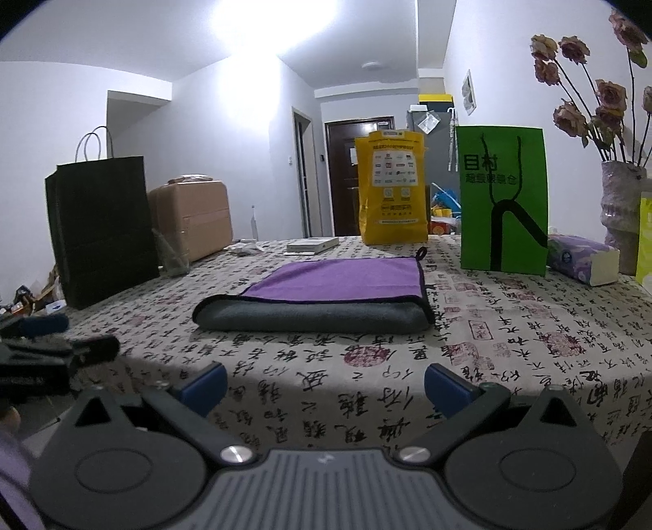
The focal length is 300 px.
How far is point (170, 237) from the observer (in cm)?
69.2

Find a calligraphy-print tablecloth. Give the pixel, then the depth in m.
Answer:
(509, 338), 0.273 m

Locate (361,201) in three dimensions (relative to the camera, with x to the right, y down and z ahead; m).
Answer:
(0.097, -0.269, 0.850)

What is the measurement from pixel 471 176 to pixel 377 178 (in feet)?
0.987

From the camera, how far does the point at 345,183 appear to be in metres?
4.768

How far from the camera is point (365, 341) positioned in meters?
0.310

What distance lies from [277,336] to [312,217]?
4212 millimetres

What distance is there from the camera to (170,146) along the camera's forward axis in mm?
3076

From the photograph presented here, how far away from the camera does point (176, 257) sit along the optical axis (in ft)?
2.220

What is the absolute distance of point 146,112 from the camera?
2.966 metres

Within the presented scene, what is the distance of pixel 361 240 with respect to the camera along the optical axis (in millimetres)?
901

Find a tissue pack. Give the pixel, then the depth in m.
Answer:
(582, 259), 0.379 m

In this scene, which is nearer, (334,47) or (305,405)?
(305,405)

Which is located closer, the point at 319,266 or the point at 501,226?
the point at 501,226

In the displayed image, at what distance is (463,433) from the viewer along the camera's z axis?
62 mm

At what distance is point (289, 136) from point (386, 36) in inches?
68.87

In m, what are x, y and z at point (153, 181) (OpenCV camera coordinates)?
(-2.267, -1.461, 3.260)

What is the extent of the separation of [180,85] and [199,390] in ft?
13.811

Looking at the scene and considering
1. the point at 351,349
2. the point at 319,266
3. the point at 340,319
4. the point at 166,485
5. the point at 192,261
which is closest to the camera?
the point at 166,485
